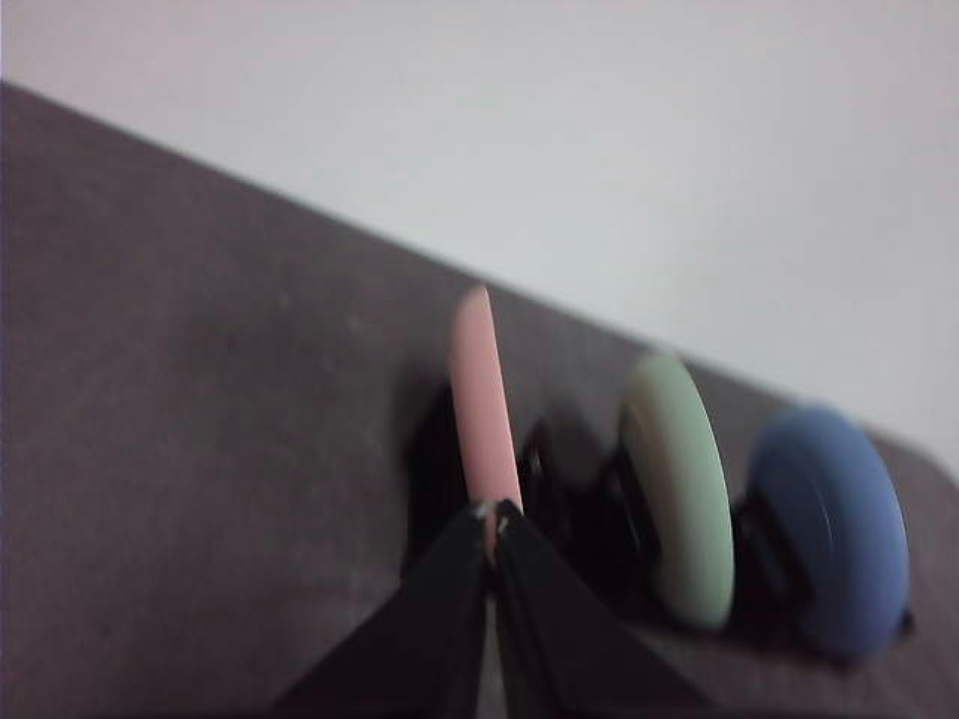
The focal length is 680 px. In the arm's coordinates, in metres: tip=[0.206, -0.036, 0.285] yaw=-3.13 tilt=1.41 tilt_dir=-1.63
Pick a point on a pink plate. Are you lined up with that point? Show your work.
Pink plate: at (480, 397)
Spot straight below the gripper: below the picture
Error right in the picture ≈ 0.041 m
Error up in the picture ≈ 0.209 m
Picture right, in the arm's axes = (cos(yaw), sin(yaw)) = (cos(-3.13), sin(-3.13)) = (-1.000, -0.012)
Picture up, in the arm's axes = (-sin(yaw), cos(yaw)) = (0.012, -1.000)
Move = error right × picture right + error up × picture up = 0.041 × (-1.000, -0.012) + 0.209 × (0.012, -1.000) = (-0.038, -0.209) m
Goal = tip + move = (0.206, -0.036) + (-0.038, -0.209) = (0.168, -0.245) m
Distance to move = √((-0.038)² + (-0.209)²) = 0.212 m
Lined up (within 0.02 m)? 0.212 ≥ 0.02, so no
